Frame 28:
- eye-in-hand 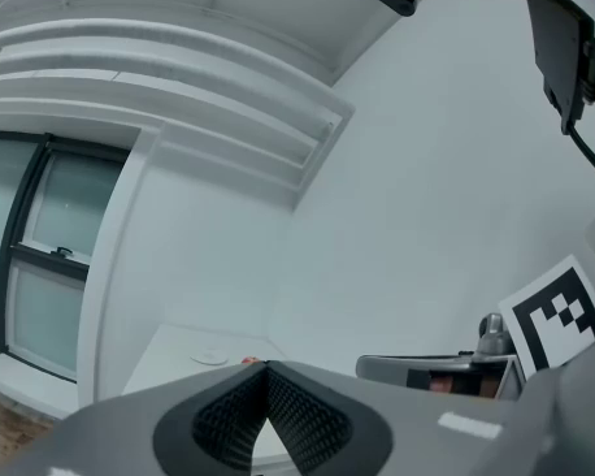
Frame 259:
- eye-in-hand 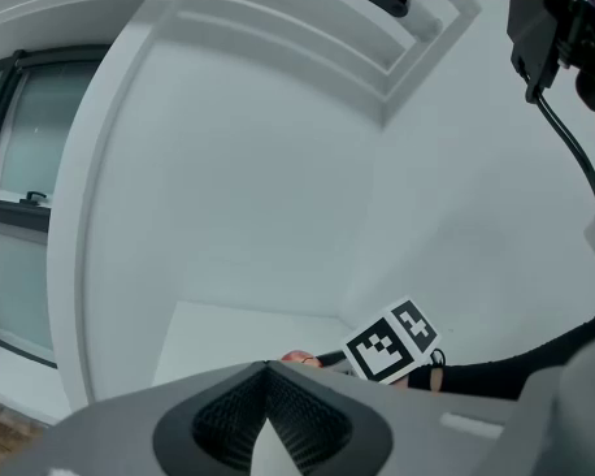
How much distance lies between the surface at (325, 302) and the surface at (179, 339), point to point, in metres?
About 0.548 meters.
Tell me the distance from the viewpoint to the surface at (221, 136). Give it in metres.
About 0.546 meters.
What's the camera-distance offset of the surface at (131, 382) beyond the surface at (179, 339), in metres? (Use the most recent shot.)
About 0.108 meters.
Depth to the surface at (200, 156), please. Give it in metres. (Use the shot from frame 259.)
About 0.525 meters.
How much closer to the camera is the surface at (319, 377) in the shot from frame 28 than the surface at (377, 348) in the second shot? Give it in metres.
0.091 meters.
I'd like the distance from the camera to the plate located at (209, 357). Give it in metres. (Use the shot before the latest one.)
About 0.578 meters.
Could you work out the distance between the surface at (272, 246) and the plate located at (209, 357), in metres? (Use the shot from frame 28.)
About 0.740 meters.
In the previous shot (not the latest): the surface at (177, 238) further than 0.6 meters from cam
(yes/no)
Yes.
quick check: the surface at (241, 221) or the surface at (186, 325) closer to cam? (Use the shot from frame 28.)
The surface at (186, 325).
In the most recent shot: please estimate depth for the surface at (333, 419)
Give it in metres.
About 0.054 meters.
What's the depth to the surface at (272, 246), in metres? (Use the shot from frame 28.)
About 1.192 meters.
